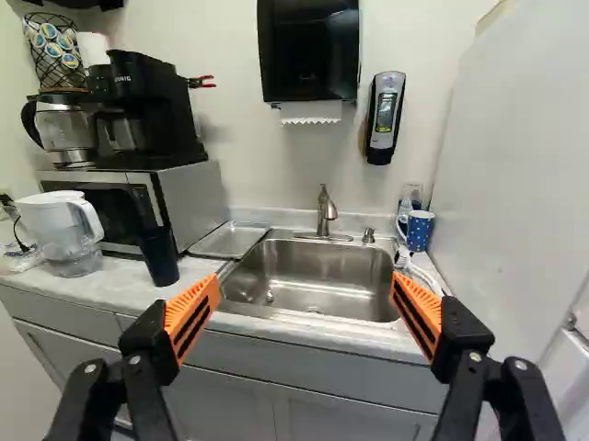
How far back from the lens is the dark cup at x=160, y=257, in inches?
24.8
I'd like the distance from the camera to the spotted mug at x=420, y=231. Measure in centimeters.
80.2
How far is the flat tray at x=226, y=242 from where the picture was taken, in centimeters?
93.6
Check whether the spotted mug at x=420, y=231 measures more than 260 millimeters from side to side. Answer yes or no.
no
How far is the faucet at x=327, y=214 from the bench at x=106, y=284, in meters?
0.783
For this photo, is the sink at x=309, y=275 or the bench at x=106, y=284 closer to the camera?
bench
